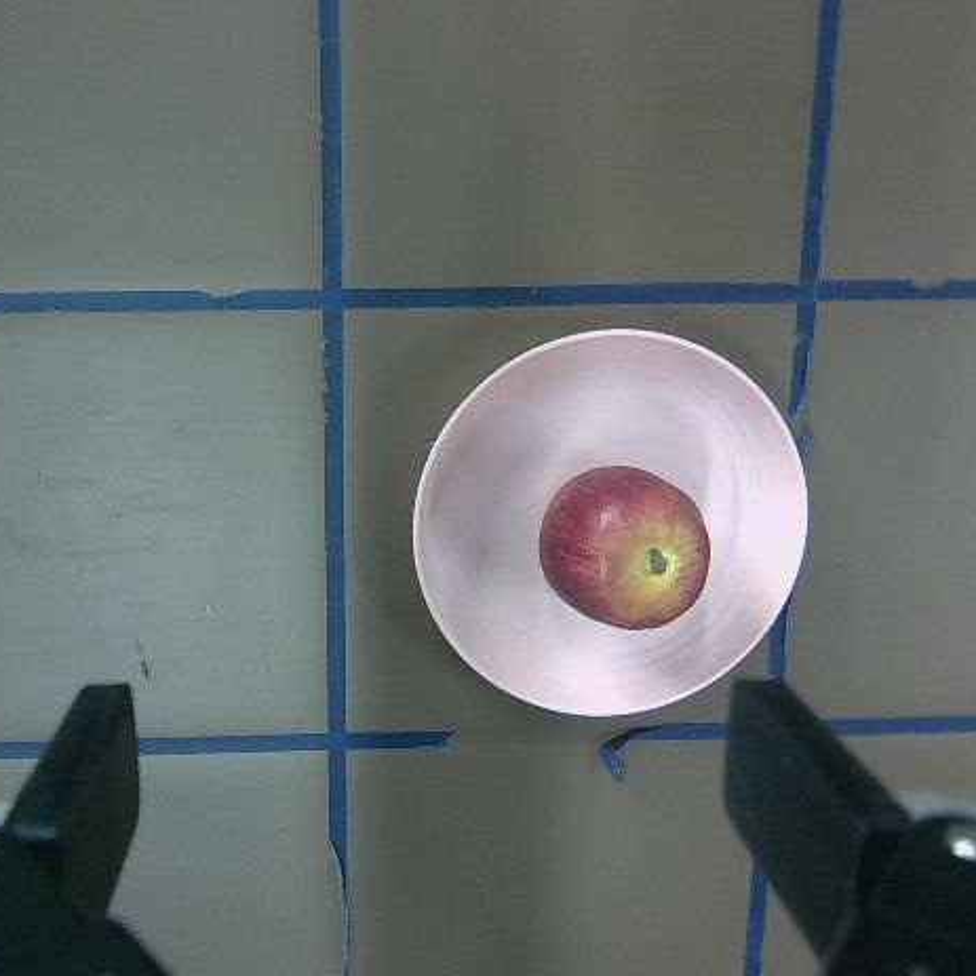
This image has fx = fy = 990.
Q1. Determine whether the plate is wider than 50 centimeters. Format: JSON
A1. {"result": false}

Q2. is the apple thinner than 10 centimeters across
Format: JSON
A2. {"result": true}

Q3. what's the real distance the plate at pixel (488, 576) to the apple at pixel (629, 549)
(in centimeters) Format: JSON
A3. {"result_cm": 9.0}

Q4. So which is further, the plate or the apple? Format: JSON
A4. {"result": "plate"}

